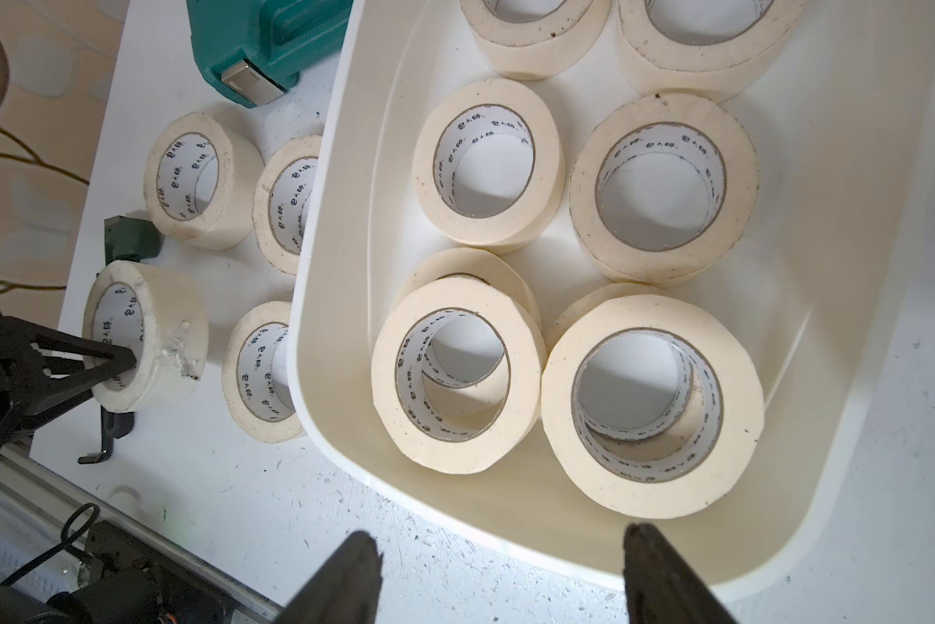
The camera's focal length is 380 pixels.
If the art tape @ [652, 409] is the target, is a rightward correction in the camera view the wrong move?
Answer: no
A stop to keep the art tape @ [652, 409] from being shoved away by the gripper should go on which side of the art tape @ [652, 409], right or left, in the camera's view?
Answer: right
